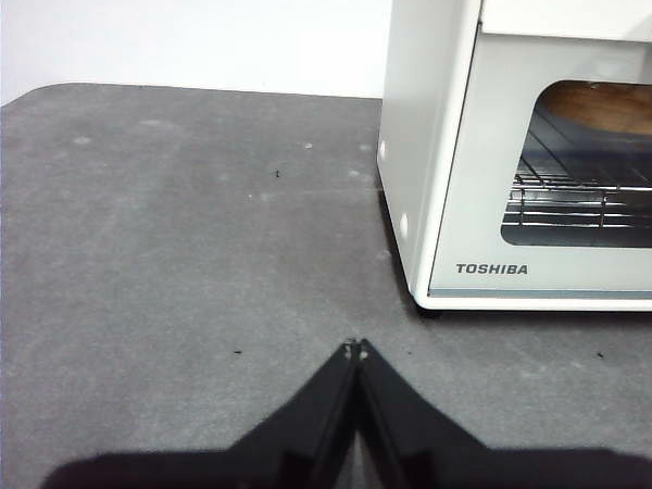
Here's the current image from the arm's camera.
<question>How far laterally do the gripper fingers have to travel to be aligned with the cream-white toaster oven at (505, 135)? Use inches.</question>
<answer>2.7 inches to the right or so.</answer>
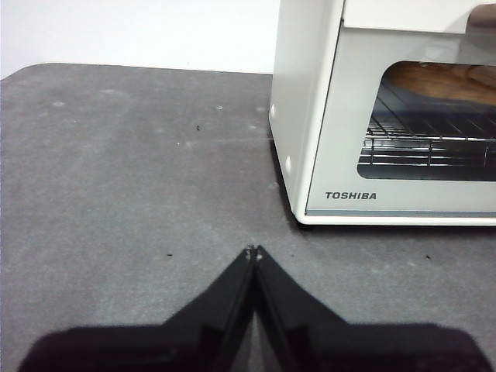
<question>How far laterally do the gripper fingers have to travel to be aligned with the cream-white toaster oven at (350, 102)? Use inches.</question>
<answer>2.5 inches to the right or so.</answer>
